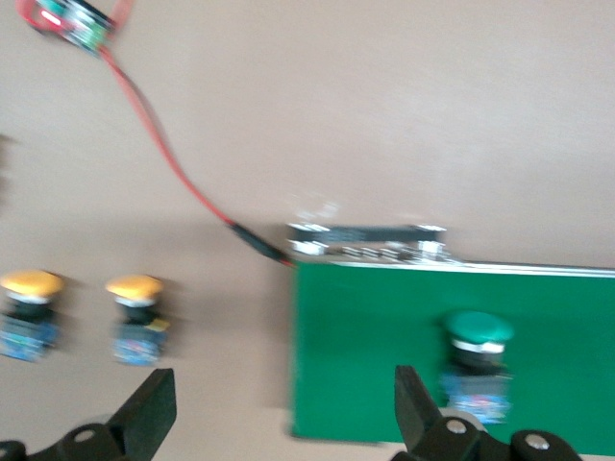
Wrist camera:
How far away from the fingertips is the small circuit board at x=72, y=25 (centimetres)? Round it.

34cm

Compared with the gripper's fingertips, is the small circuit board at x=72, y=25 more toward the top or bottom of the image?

top

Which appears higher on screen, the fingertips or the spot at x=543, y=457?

the fingertips

